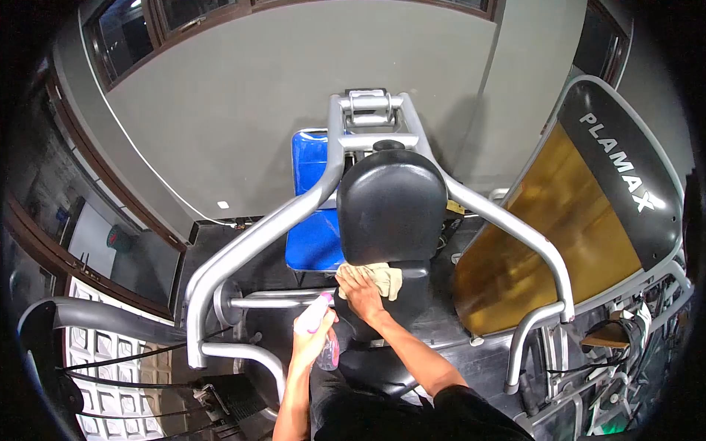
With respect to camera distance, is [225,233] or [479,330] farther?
[225,233]

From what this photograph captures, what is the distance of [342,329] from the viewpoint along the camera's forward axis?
1.24 metres

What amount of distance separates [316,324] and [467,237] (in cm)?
161.9

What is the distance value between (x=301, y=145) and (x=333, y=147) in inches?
22.91

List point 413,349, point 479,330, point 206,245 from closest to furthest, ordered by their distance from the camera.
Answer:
point 413,349 → point 479,330 → point 206,245

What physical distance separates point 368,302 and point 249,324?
1.12 metres

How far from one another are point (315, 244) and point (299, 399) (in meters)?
0.78

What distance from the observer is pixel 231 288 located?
3.488ft

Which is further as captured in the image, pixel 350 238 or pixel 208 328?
pixel 208 328

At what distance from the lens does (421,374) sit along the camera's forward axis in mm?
369

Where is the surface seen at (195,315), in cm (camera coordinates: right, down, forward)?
(-37.8, 22.4, 41.2)

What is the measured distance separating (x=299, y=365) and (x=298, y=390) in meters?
0.06

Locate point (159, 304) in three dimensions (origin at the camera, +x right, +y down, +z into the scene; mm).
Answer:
(-1547, 655, 1224)

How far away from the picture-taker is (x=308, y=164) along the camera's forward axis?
3.912ft

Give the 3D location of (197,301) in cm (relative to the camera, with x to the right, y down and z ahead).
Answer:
(-36.9, 19.0, 42.1)

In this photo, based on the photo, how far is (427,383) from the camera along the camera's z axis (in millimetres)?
347

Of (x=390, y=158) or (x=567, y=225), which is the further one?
(x=567, y=225)

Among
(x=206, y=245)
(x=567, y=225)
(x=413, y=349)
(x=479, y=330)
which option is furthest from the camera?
(x=206, y=245)

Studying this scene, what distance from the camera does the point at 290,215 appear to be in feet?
1.69

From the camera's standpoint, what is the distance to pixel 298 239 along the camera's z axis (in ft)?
3.50

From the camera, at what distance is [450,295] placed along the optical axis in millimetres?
1375

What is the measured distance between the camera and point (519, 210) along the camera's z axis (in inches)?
31.57

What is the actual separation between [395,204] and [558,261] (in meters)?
0.50
